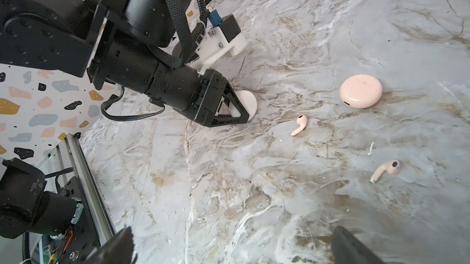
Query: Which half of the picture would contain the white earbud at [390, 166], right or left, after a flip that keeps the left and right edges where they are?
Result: Right.
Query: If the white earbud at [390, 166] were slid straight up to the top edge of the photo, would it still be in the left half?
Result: No.
